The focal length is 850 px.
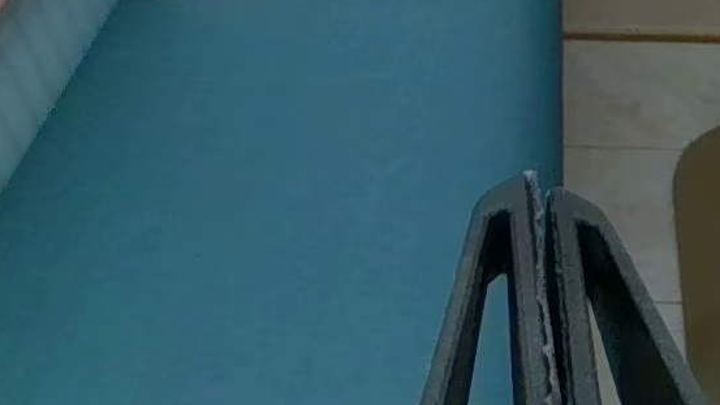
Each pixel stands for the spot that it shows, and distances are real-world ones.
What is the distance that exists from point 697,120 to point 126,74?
3.223 feet

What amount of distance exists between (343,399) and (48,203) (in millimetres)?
355

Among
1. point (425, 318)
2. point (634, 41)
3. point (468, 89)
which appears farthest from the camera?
point (634, 41)

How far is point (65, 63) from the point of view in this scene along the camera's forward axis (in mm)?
942

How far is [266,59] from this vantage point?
3.009ft

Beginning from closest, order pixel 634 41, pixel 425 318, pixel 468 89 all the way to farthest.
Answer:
pixel 425 318 < pixel 468 89 < pixel 634 41

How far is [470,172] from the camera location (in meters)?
0.76

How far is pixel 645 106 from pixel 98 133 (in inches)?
39.18

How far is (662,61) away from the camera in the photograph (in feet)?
5.16

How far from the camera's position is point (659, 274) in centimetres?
122.4

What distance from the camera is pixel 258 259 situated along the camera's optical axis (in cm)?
72.0

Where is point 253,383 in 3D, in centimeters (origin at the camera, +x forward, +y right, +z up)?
(63.7, -7.7, -13.4)

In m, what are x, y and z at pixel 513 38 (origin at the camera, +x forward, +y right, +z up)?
(0.891, 0.163, 0.173)

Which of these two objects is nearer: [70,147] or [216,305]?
[216,305]

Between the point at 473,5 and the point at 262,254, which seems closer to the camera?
the point at 262,254

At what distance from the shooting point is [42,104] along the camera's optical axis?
901 millimetres

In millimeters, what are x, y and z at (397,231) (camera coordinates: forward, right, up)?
(723, 34, -24)

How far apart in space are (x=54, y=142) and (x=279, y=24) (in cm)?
26.7

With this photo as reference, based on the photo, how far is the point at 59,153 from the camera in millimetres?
854

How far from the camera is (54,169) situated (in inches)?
33.03

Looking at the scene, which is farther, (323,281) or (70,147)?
(70,147)

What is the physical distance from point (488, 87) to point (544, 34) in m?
0.12

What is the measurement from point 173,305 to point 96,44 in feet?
1.31
